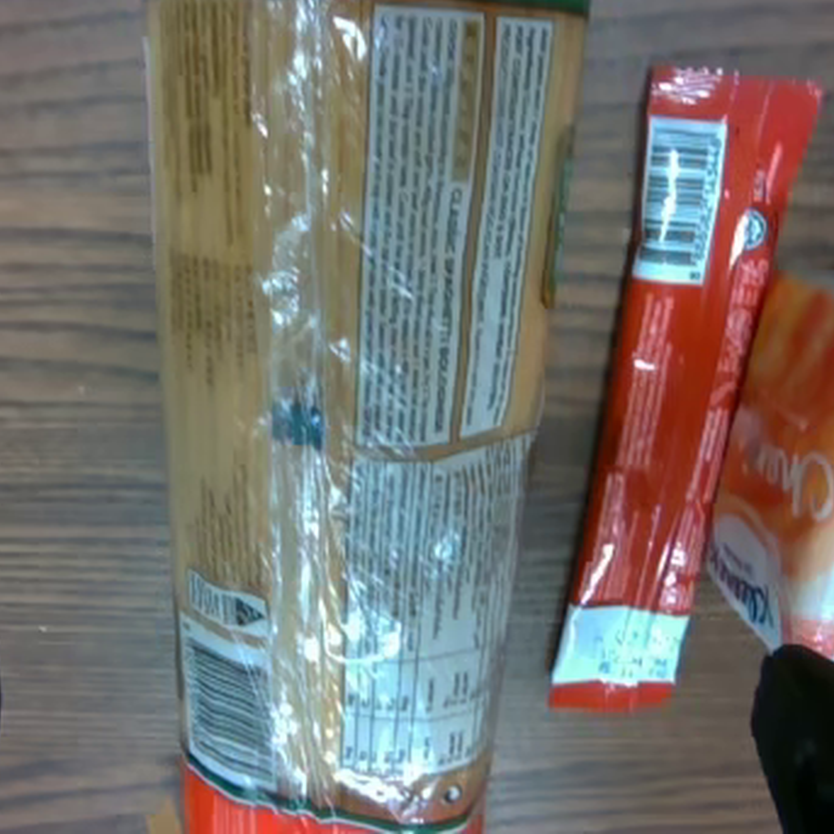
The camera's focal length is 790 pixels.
<question>Is the thin red stick packet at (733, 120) higher or lower than the gripper's aim point in the wrist camera, and by what distance, in cm?</question>
<answer>up 5.6</answer>
<question>Could you tell me how far to the left or right the thin red stick packet is from the fingers, in cm?</question>
<answer>right 6.9</answer>
<question>What depth would a depth sensor at the camera report for the thin red stick packet, in cm?</question>
<answer>15.6</answer>
